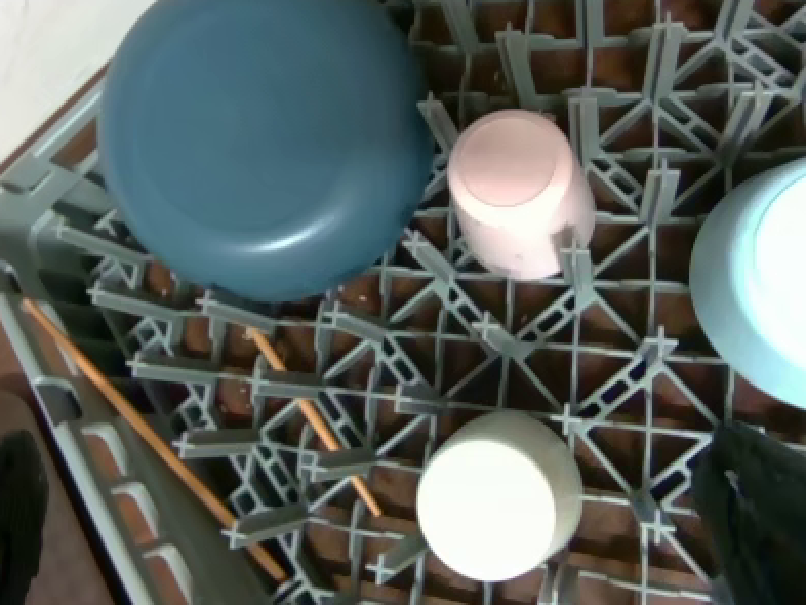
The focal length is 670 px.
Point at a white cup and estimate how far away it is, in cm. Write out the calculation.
Pixel: (501, 478)
Edge pixels: (445, 444), (554, 553)
Size in pixels = √((554 − 445)² + (553 − 444)²) = 154 px
True size ≈ 6.0 cm
Distance = focal length × true size ÷ size in pixels = 670 × 6.0 ÷ 154 = 26.1 cm
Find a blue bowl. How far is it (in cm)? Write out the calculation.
Pixel: (265, 138)
Edge pixels: (99, 132), (427, 132)
Size in pixels = 427 − 99 = 328 px
True size ≈ 18.1 cm
Distance = focal length × true size ÷ size in pixels = 670 × 18.1 ÷ 328 = 37.0 cm
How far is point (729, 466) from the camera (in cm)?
8.8
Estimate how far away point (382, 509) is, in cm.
37.8
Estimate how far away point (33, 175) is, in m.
0.432
